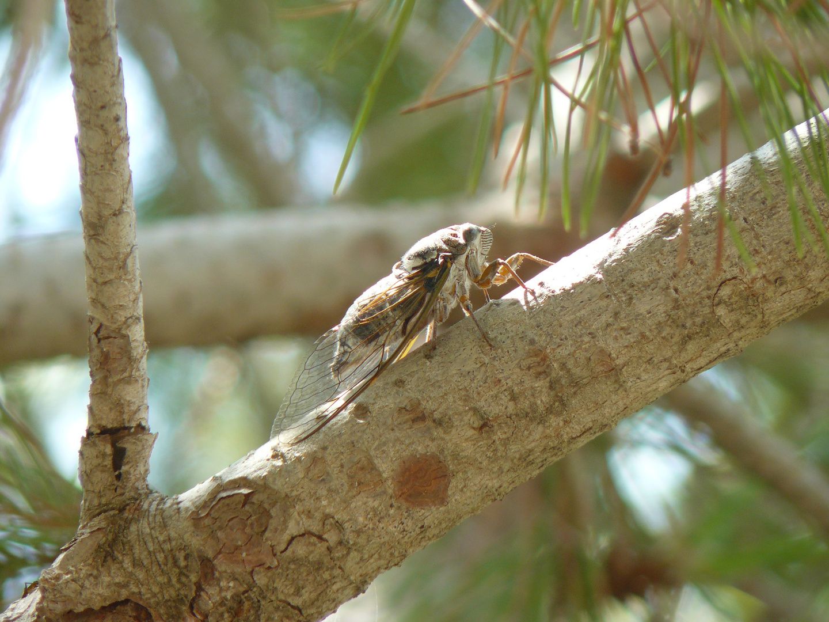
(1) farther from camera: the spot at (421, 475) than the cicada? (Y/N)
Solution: N
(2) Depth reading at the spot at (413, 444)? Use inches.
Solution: 3.3
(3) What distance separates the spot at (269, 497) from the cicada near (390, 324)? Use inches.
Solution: 1.2
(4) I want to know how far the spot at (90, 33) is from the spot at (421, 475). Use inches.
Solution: 2.0
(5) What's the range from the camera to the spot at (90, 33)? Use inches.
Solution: 2.8
